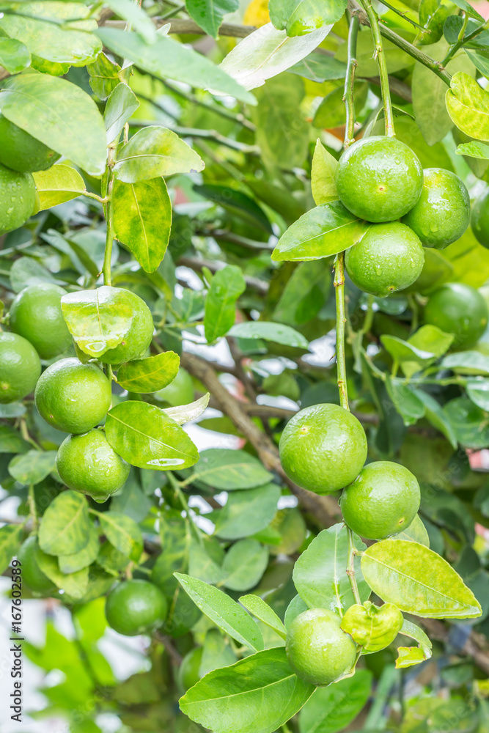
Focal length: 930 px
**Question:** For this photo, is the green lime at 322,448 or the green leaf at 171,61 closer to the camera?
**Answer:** green leaf

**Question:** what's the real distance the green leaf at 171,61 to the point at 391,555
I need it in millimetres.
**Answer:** 249

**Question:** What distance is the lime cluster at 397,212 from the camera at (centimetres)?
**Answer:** 47.3

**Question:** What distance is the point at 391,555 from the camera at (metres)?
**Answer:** 0.449

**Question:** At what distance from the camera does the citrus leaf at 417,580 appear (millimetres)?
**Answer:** 442

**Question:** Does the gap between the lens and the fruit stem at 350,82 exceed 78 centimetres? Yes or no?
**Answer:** No

